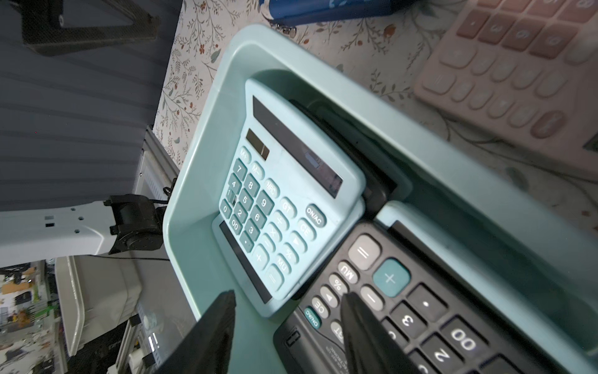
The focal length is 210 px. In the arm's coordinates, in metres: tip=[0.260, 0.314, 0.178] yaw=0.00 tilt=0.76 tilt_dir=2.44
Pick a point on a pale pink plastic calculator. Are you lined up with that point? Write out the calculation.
Pale pink plastic calculator: pixel (509, 73)
Where the gripper would land if lowered vertically: (344, 260)
Gap right in the picture ≈ 0.096 m
Gap up in the picture ≈ 0.129 m
Picture right, in the arm's axes = (cos(yaw), sin(yaw)) = (cos(0.00), sin(0.00)) = (1.000, 0.000)
Picture up, in the arm's axes = (-sin(yaw), cos(yaw)) = (0.000, 1.000)
Move = gap right × picture right + gap up × picture up = 0.096 × (1.000, 0.000) + 0.129 × (0.000, 1.000) = (0.096, 0.129) m
Target = tip + move = (0.260, 0.314) + (0.096, 0.129) = (0.356, 0.443) m
Distance to move = √(0.096² + 0.129²) = 0.161 m
Lined up (within 0.02 m)? 0.161 ≥ 0.02, so no
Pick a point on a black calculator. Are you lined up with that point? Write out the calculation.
Black calculator: pixel (453, 337)
Where the gripper would land if lowered vertically: (344, 260)
Gap right in the picture ≈ 0.061 m
Gap up in the picture ≈ -0.025 m
Picture right, in the arm's axes = (cos(yaw), sin(yaw)) = (cos(0.00), sin(0.00)) = (1.000, 0.000)
Picture up, in the arm's axes = (-sin(yaw), cos(yaw)) = (0.000, 1.000)
Move = gap right × picture right + gap up × picture up = 0.061 × (1.000, 0.000) + (-0.025) × (0.000, 1.000) = (0.061, -0.025) m
Target = tip + move = (0.260, 0.314) + (0.061, -0.025) = (0.321, 0.289) m
Distance to move = √(0.061² + (-0.025)²) = 0.066 m
Lined up (within 0.02 m)? 0.066 ≥ 0.02, so no
